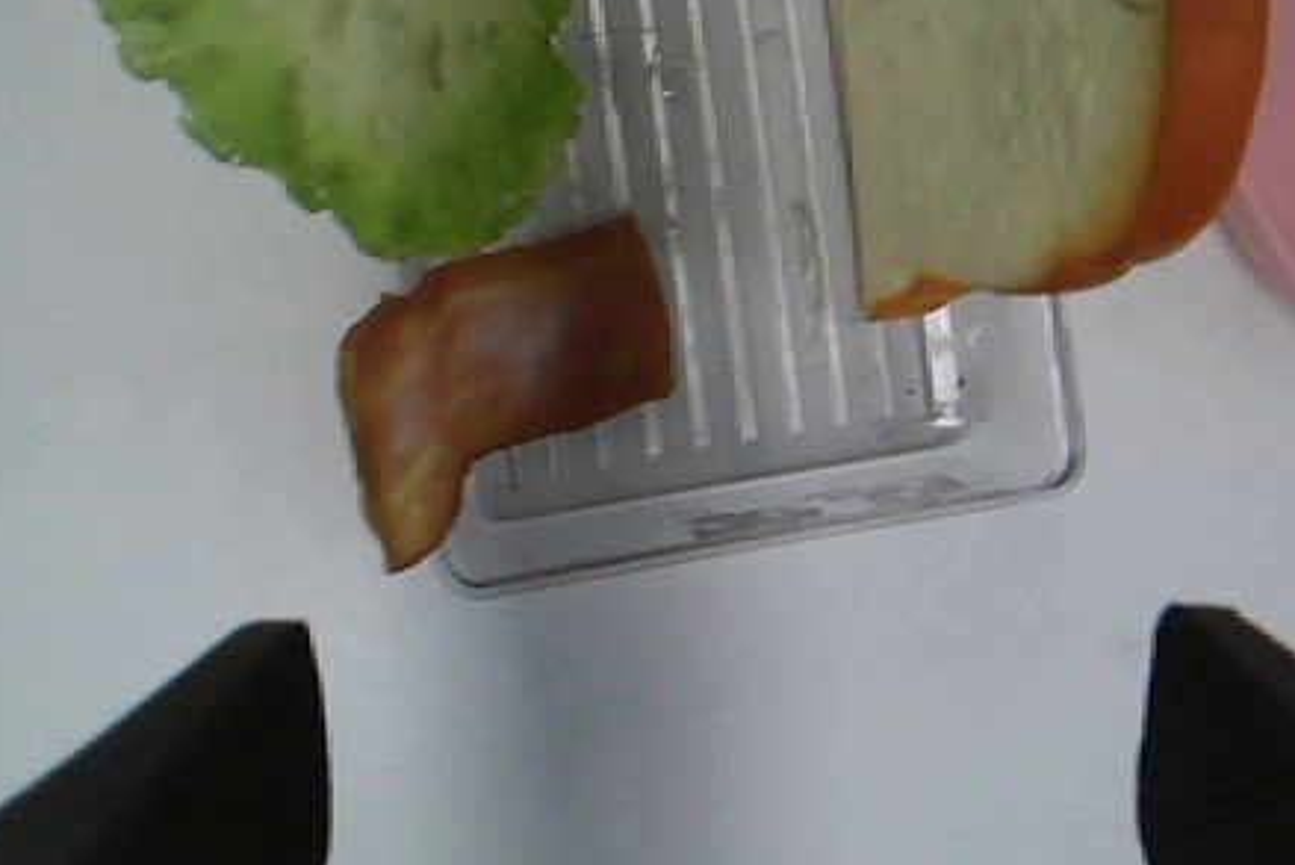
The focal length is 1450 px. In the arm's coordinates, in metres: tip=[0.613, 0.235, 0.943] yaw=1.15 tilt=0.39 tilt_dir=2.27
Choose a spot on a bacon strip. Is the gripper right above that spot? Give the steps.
Bacon strip: pixel (529, 340)
Spot straight below the gripper: (545, 455)
Gap right in the image ~ -0.004 m
Gap up in the image ~ 0.026 m
Image right, in the arm's axes = (cos(yaw), sin(yaw)) = (cos(1.15), sin(1.15)) = (0.408, 0.913)
Image up, in the arm's axes = (-sin(yaw), cos(yaw)) = (-0.913, 0.408)
Move = gap right * image right + gap up * image up = -0.004 * (0.408, 0.913) + 0.026 * (-0.913, 0.408) = (-0.025, 0.007) m
Goal = tip + move = (0.613, 0.235) + (-0.025, 0.007) = (0.588, 0.242) m
Length of the move = sqrt((-0.025)**2 + 0.007**2) = 0.026 m
Lined up (within 0.02 m)? 0.026 >= 0.02, so no
